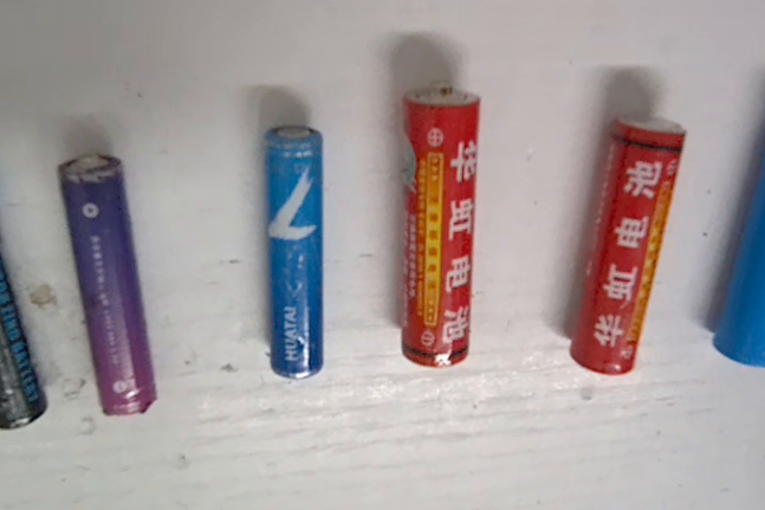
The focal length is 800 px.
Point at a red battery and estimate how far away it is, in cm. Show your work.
Position in the image: (644, 140)
Edges: (594, 370), (651, 119)
Size in pixels = √((651 - 594)² + (370 - 119)²) = 257 px
Physical size ≈ 4.7 cm
Distance = focal length × physical size / size in pixels = 800 × 4.7 / 257 = 14.6 cm
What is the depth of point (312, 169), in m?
0.13
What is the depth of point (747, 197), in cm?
16.7
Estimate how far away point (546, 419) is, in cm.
17.7
